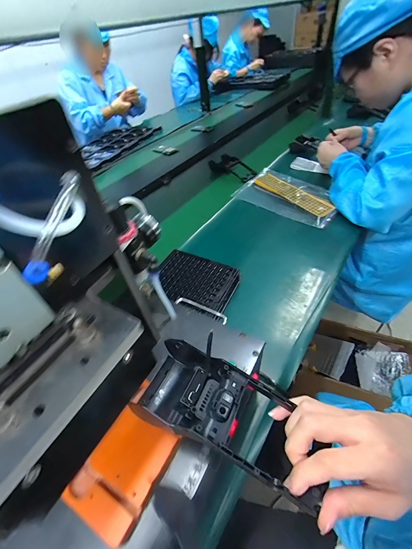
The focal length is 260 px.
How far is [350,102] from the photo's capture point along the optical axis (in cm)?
98.7

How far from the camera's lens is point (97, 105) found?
1.48 meters

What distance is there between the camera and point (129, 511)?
22.4 cm

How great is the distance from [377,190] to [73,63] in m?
1.64

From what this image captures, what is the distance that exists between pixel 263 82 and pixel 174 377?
6.853ft

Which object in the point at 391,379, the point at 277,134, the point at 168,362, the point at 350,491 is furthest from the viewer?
the point at 277,134

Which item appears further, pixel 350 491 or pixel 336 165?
pixel 336 165

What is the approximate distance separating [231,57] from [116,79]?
1.08 m

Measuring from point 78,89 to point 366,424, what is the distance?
1.82 m

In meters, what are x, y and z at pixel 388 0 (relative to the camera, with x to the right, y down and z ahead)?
(0.349, -0.525, 0.496)

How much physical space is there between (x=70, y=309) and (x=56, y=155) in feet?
0.37

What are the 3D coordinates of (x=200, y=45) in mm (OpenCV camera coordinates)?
(-28, -1121, 1266)

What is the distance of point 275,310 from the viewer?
0.51 meters

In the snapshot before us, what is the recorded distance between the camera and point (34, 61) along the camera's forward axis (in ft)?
6.18

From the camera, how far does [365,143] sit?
2.841 ft

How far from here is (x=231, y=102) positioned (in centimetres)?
154.0

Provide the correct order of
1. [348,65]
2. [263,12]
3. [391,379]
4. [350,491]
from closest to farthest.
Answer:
[350,491] → [348,65] → [391,379] → [263,12]

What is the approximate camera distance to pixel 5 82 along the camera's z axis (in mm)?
1875

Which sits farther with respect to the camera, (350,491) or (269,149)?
(269,149)

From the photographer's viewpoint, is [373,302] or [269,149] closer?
[373,302]

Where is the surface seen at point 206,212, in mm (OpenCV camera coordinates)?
(2, -216, 897)

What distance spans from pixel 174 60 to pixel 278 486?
231.2cm

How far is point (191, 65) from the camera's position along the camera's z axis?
1.70 m
